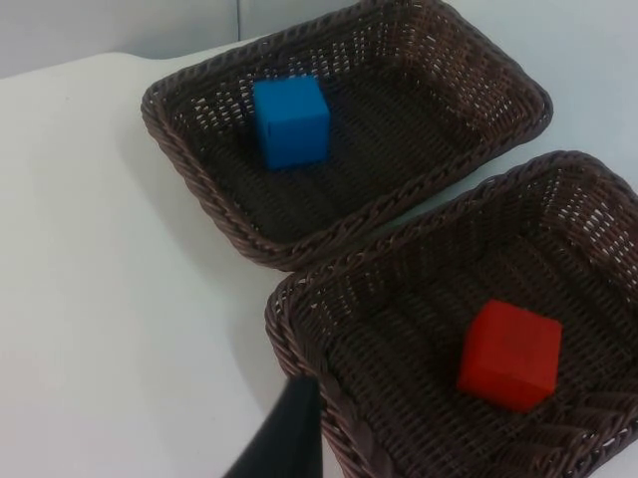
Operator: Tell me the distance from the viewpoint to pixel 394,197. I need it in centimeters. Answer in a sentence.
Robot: In camera coordinates, pixel 394,197 has a depth of 43.4 centimeters.
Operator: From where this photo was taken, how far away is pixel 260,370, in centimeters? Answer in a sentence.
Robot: The range from the camera to pixel 260,370 is 43.1 centimeters.
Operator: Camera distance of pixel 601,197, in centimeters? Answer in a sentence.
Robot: The estimated depth of pixel 601,197 from the camera is 46.9 centimeters.
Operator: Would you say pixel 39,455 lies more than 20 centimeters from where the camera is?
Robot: yes
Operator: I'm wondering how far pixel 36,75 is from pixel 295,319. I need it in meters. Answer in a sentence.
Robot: A straight line from pixel 295,319 to pixel 36,75 would be 0.357 meters long.
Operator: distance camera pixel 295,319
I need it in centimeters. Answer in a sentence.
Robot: The z-distance from the camera to pixel 295,319 is 39.4 centimeters.
